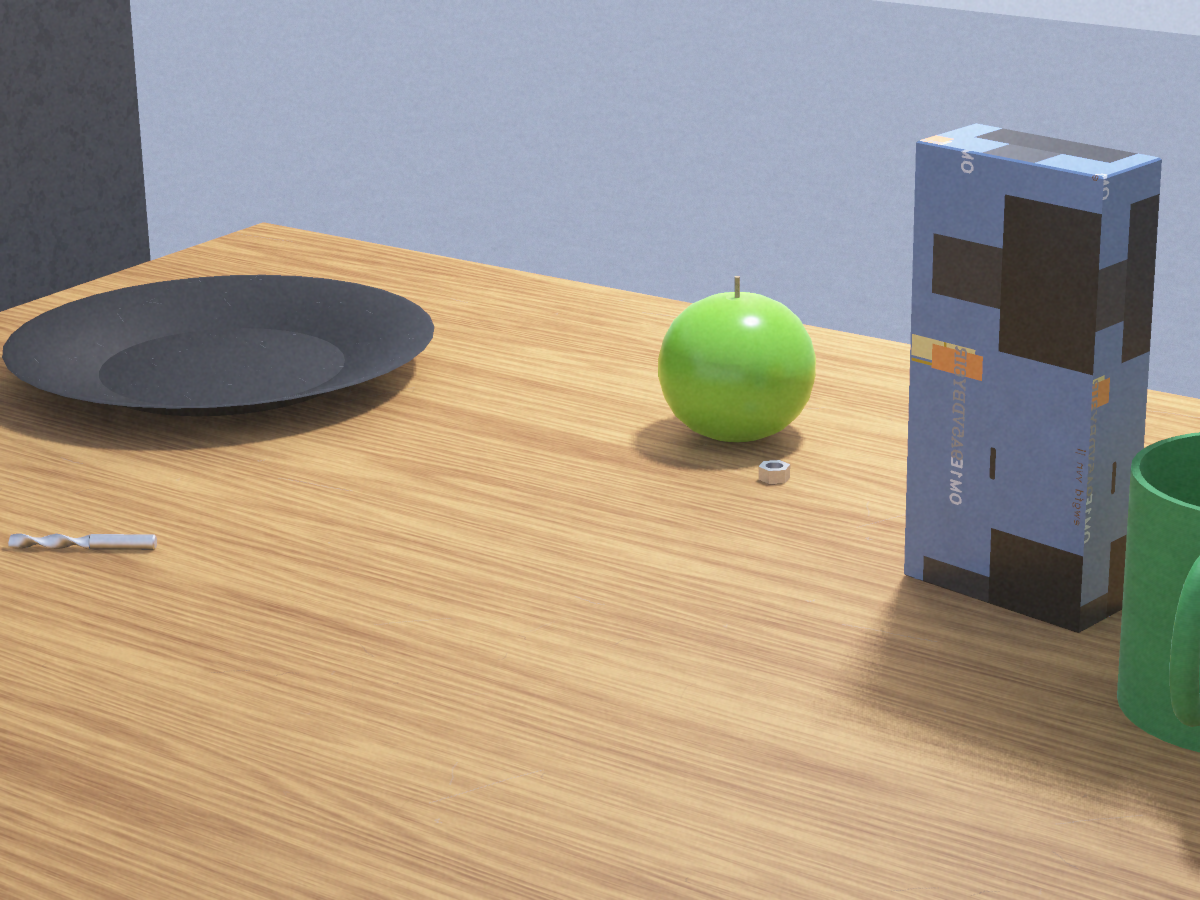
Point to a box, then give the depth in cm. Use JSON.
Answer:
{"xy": [1028, 368], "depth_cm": 100.0}

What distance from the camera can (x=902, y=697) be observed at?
3.175ft

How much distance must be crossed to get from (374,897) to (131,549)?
322 mm

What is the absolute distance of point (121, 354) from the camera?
1354 millimetres

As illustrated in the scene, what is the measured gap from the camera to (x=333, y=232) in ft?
13.930

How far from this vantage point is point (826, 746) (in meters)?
0.931

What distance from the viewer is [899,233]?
4.187 meters

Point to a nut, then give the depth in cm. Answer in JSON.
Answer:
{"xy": [774, 472], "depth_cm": 117.3}

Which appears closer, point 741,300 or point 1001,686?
point 1001,686

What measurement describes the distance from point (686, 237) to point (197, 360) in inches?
113.34

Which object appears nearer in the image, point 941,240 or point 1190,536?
point 1190,536

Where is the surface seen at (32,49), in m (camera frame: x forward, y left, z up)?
(1.575, 0.347, 0.245)

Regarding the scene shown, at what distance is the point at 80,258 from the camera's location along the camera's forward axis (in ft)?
5.389

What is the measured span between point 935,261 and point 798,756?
0.710 ft

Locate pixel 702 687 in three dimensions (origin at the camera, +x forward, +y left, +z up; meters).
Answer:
(0.979, -0.039, -0.090)

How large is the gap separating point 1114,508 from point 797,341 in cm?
22.9

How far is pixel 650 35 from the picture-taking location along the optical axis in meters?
5.717

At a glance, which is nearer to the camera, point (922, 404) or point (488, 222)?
point (922, 404)

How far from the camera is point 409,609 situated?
1051 mm
